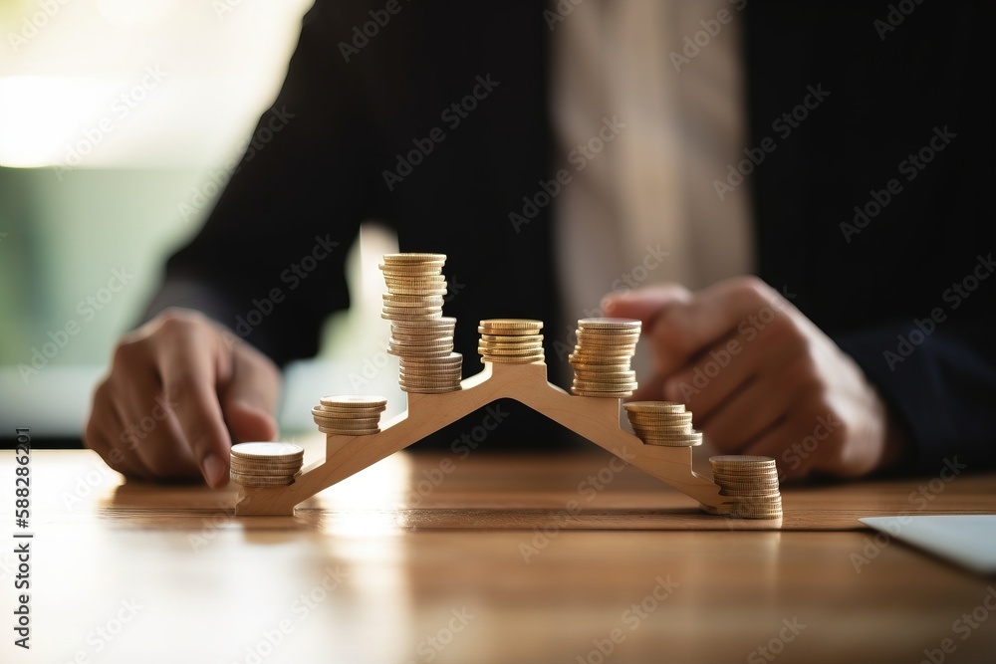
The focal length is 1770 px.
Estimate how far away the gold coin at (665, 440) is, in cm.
70.2
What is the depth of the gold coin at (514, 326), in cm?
69.4
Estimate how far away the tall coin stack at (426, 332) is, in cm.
68.9
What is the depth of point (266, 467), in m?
0.689
